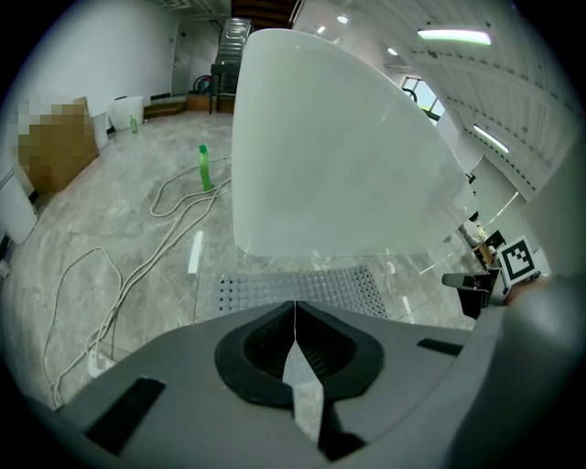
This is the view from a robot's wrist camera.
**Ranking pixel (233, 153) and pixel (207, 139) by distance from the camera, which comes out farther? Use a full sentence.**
Of pixel (233, 153) and pixel (207, 139), the one with the larger depth is pixel (207, 139).

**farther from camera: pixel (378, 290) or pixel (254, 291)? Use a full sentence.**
Between pixel (378, 290) and pixel (254, 291), the object deeper in the scene is pixel (378, 290).

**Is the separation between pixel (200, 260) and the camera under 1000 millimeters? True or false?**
True.

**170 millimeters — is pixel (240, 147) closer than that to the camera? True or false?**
False.

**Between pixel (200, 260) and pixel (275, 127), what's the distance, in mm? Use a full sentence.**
Pixel (275, 127) lies at a distance from pixel (200, 260) of about 450 millimeters.

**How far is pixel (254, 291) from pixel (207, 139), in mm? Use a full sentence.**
Pixel (254, 291) and pixel (207, 139) are 1364 millimeters apart.

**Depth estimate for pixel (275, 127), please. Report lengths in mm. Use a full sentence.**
The distance from the camera to pixel (275, 127) is 185 millimeters.

